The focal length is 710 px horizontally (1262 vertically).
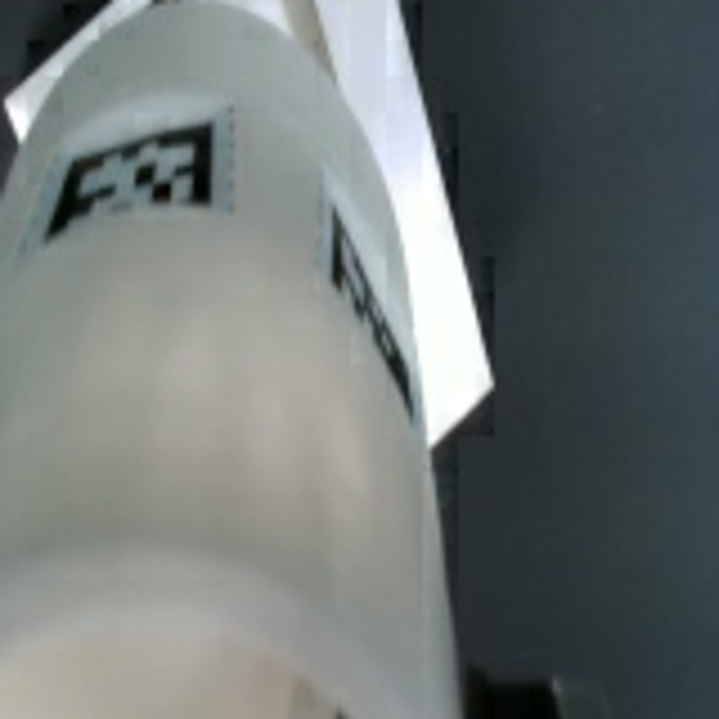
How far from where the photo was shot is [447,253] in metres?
0.21

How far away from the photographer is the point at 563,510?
263 mm

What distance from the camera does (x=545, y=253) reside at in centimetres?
24.3

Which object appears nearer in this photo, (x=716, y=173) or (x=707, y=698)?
(x=716, y=173)

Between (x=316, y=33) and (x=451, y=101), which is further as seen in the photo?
(x=451, y=101)

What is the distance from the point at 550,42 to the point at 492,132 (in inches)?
0.97

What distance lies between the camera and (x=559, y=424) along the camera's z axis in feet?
0.84

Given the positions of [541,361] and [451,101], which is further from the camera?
[541,361]

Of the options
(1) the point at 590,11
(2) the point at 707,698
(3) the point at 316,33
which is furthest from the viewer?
(2) the point at 707,698

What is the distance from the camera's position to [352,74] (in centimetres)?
19.3

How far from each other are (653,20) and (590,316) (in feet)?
0.20

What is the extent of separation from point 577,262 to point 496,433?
44 mm

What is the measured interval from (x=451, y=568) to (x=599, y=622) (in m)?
0.06

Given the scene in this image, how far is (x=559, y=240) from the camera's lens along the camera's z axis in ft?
0.79

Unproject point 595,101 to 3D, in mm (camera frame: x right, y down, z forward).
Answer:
(79, -49, 234)

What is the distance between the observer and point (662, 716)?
287 mm

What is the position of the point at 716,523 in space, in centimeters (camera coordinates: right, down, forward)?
(13.9, 3.6, 27.2)

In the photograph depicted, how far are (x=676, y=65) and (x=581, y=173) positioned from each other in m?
0.04

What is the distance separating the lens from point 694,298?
0.25 metres

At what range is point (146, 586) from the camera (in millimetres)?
80

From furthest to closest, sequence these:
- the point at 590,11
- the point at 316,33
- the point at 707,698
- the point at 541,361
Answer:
the point at 707,698 → the point at 541,361 → the point at 590,11 → the point at 316,33

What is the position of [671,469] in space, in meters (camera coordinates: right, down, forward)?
(0.119, 0.024, 0.265)

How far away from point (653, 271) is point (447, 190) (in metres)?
0.08
